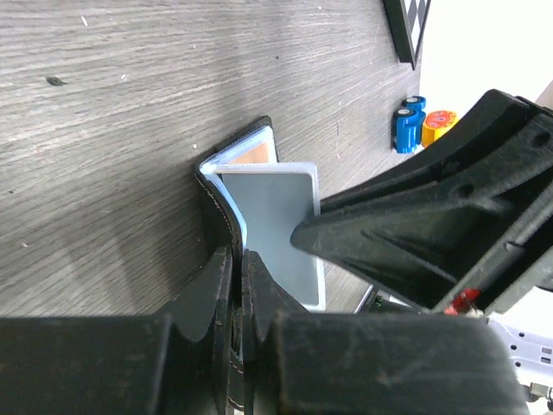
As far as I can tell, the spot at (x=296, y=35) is 0.273 m from the camera.
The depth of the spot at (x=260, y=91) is 0.243 m.
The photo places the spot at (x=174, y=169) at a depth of 0.186 m.
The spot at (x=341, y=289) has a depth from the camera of 0.458 m.
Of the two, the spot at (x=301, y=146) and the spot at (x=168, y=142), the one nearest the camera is the spot at (x=168, y=142).
